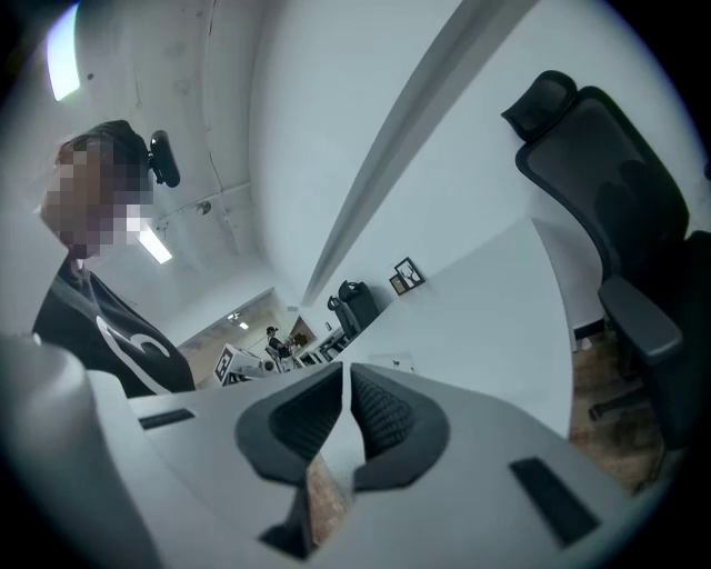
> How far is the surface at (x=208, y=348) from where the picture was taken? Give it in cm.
It's roughly 439.6 cm from the lens.
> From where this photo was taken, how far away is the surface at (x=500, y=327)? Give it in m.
Depth: 0.253 m.
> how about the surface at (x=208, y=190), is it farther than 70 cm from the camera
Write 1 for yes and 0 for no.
1
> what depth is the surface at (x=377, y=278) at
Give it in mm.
About 1378 mm.
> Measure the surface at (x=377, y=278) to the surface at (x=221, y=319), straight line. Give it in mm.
2846 mm
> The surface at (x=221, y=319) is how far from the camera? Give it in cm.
Around 251.7 cm.
